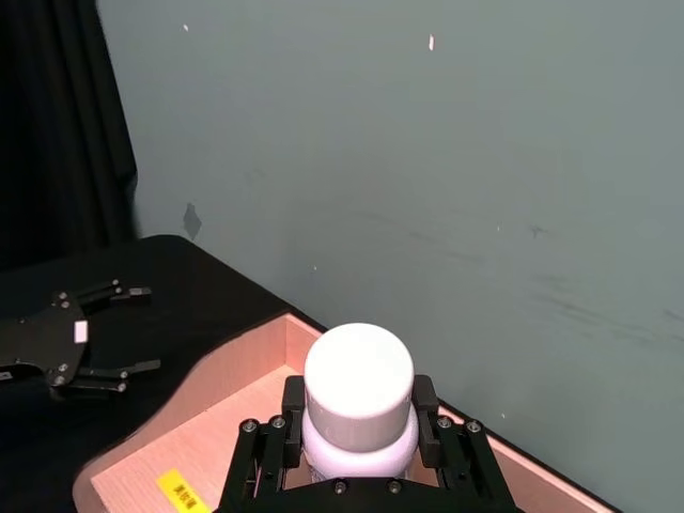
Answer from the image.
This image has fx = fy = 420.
Would you say the spot at (468, 312) or the spot at (580, 128) is farther from the camera? Format: JSON
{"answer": "spot at (468, 312)"}
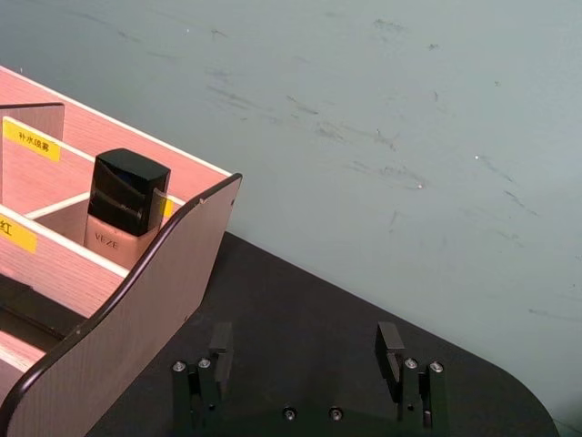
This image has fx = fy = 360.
Would you say the spot at (272, 305) or the spot at (75, 410) is farther from the camera? Format: JSON
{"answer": "spot at (272, 305)"}
